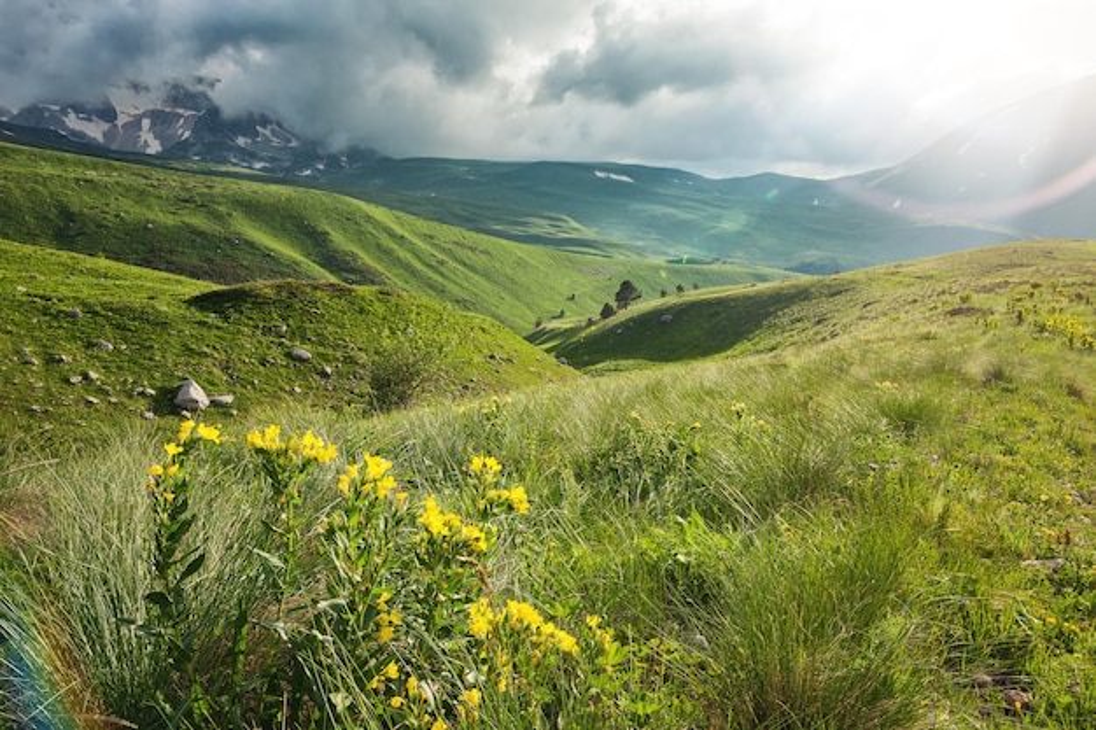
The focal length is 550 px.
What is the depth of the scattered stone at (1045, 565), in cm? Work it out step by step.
Edge pixels: (1020, 565), (1065, 562)
Physical span ≈ 32.9 cm
Span in the image = sqrt((1065 - 1020)^2 + (565 - 562)^2) = 45 px
Distance from the camera = focal length * physical span / span in the image = 550 * 32.9 / 45 = 402.1 cm
